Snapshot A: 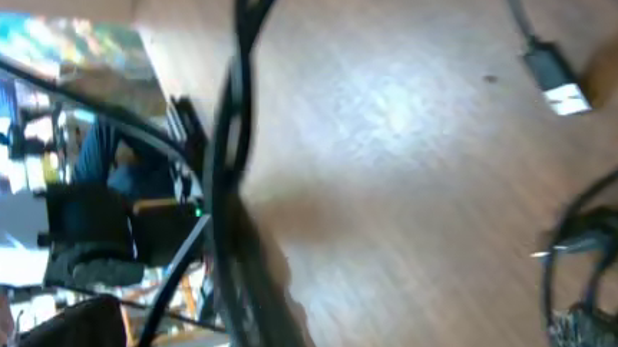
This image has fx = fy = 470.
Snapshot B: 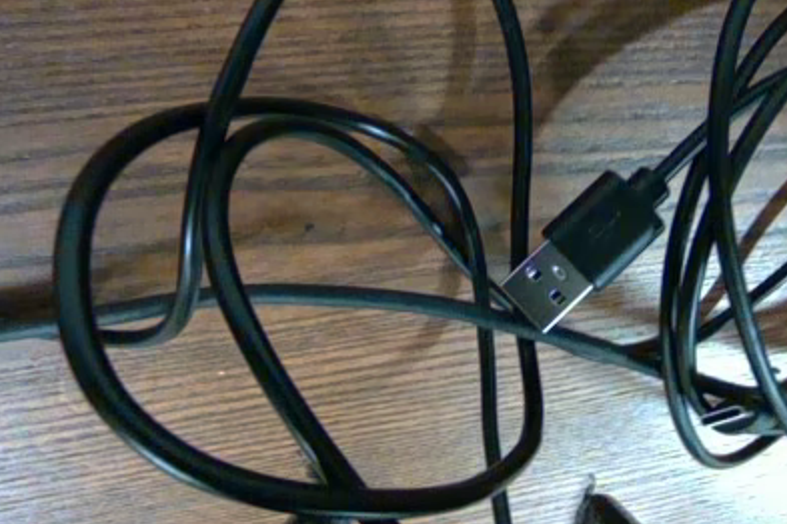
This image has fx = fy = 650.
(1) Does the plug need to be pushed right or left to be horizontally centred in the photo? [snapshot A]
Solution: left
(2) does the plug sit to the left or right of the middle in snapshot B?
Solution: right
